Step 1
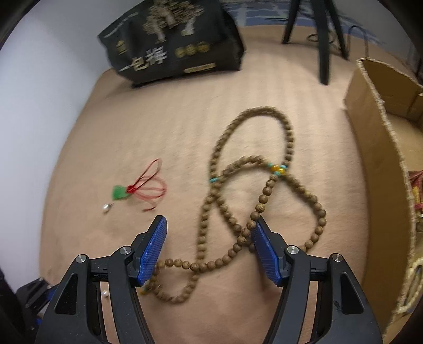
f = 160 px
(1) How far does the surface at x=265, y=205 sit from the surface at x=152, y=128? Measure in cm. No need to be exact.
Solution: 16
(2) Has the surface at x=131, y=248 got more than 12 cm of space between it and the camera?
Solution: No.
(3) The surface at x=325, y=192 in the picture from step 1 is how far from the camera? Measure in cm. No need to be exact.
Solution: 10
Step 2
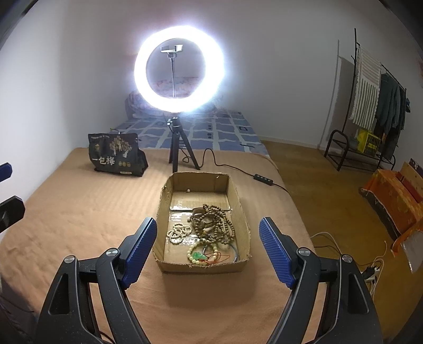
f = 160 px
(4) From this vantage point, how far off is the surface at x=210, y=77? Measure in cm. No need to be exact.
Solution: 36
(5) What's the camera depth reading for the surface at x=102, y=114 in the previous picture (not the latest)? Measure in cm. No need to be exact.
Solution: 28
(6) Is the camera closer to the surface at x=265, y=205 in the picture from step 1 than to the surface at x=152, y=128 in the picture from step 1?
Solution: Yes.
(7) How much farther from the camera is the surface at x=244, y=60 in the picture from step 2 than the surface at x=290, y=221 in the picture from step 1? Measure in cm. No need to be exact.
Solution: 118
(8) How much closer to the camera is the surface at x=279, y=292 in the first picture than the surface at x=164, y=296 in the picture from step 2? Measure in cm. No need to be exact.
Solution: 14
